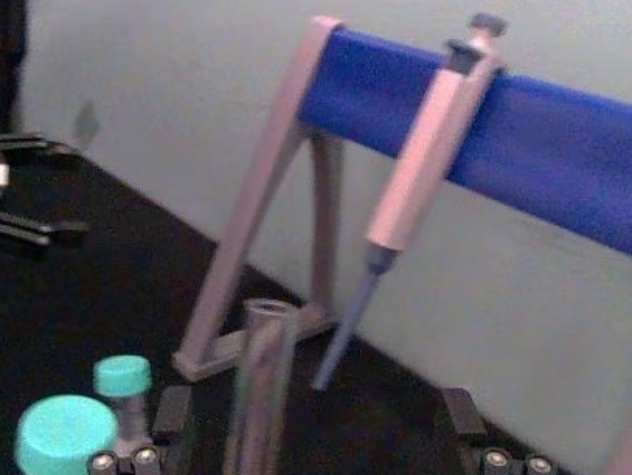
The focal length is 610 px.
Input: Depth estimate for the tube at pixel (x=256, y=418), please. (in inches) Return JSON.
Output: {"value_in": 9.6}
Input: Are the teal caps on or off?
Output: On
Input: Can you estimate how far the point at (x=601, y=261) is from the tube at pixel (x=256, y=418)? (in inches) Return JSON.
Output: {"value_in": 11.4}
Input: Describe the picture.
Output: A robot gripper's camera looks over a black surface with a pipette hanging on a rack, a clear tube and teal-capped containers in front of a pale wall.
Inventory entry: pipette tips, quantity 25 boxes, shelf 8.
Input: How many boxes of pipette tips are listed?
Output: The entry lists 25 boxes of pipette tips.
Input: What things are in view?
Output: A pipette on a stand with a blue bar, a clear tube, two containers with teal caps, and parts of robot grippers.
